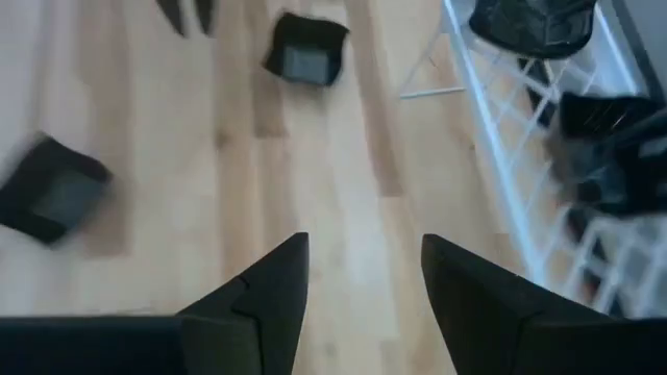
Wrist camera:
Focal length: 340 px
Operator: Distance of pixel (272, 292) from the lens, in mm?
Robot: ~68 millimetres
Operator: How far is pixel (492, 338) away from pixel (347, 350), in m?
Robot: ~0.297 metres
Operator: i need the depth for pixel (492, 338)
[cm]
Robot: ~6.8 centimetres
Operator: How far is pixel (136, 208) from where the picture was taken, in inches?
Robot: ~13.4 inches
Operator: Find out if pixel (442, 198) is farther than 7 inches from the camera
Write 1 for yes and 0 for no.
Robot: 1
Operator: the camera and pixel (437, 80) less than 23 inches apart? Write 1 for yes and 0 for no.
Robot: 1
